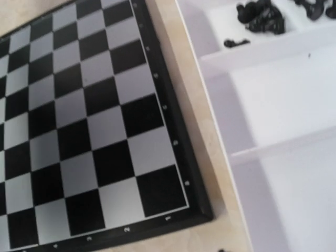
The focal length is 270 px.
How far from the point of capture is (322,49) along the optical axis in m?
0.213

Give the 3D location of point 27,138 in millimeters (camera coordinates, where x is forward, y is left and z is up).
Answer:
(236, 130, -11)

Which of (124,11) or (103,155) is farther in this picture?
(124,11)

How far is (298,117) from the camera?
0.650 feet

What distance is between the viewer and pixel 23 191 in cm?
21.7

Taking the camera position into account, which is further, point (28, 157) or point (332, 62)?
point (28, 157)

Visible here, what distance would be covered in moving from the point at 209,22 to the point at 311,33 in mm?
99

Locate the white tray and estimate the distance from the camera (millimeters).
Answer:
(273, 105), 207 millimeters

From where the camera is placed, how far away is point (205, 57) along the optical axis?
0.203 meters

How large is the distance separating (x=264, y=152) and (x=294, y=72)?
82mm

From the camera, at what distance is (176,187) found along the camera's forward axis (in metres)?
0.188

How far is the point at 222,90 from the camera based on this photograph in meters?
0.222

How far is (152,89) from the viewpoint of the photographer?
0.221 meters

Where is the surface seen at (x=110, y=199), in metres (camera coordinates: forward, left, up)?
(0.196, 0.042, -0.055)

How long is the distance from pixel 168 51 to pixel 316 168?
6.53 inches

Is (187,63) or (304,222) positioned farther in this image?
(187,63)

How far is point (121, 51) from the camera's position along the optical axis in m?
0.245

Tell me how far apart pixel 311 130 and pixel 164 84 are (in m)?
0.123
